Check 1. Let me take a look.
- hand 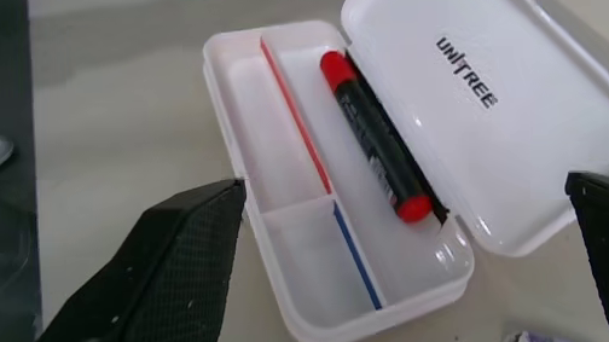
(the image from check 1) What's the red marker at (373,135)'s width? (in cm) 1.6 cm
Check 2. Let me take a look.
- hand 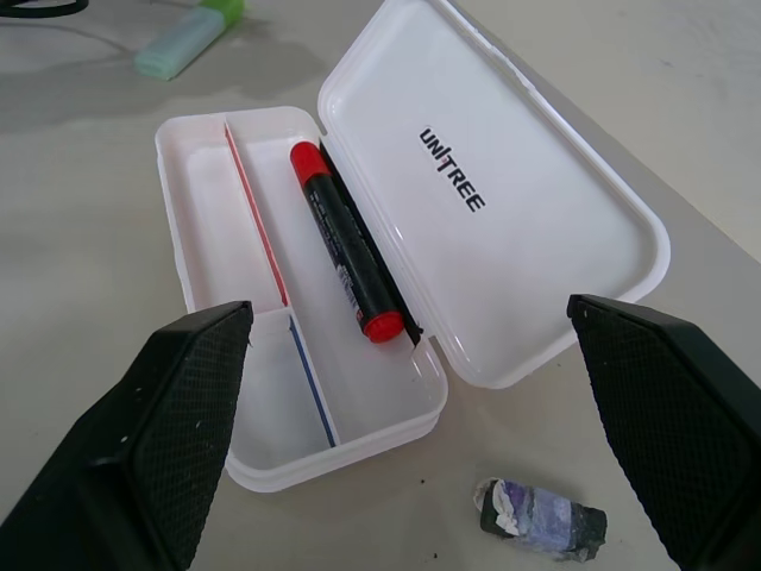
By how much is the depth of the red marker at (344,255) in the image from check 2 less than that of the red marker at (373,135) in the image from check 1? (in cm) 4.0 cm
